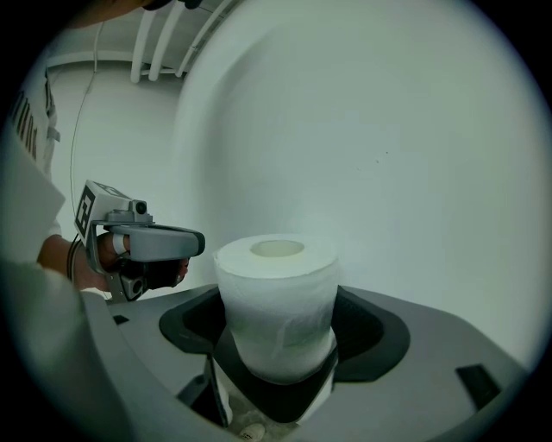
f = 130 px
Which one is farther, camera-wise: the spot at pixel (364, 216) or the spot at pixel (253, 161)?
=> The spot at pixel (253, 161).
In this picture, how far from the camera is the spot at pixel (381, 274)? Round it.
=> Roughly 9 cm.
Camera-wise, the spot at pixel (380, 169) or the spot at pixel (260, 144), which is closer?
=> The spot at pixel (380, 169).
Could you work out the distance between the spot at pixel (253, 161) and the spot at pixel (290, 192)? Round it.
=> Roughly 8 cm.
Please give distance of the spot at pixel (381, 274) from the spot at pixel (276, 154). Round it.
=> Roughly 17 cm.
What's the distance to the spot at pixel (276, 154) from the camera position? Round it.
=> Roughly 15 cm.
So how far away from us is the spot at pixel (290, 192) in this picture? Round it.
=> Roughly 14 cm.
